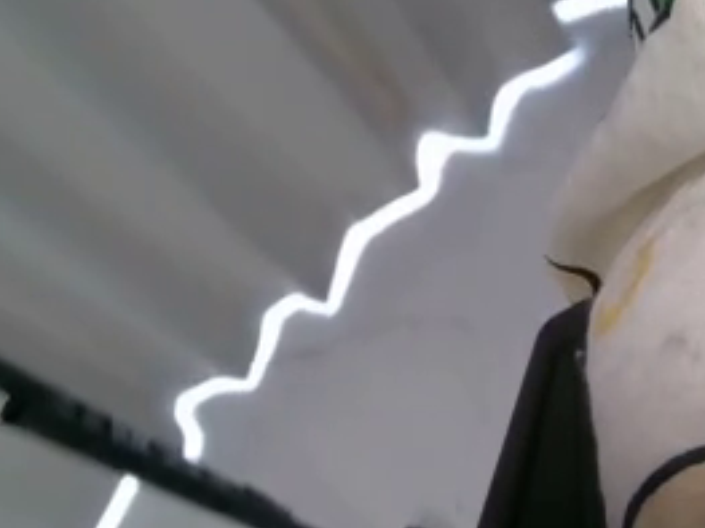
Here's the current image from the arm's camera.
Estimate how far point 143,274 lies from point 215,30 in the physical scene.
Roughly 0.33 m.
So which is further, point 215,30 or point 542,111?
Point 542,111.
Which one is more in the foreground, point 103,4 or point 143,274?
Point 103,4.
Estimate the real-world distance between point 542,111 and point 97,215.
Roughly 0.70 m.
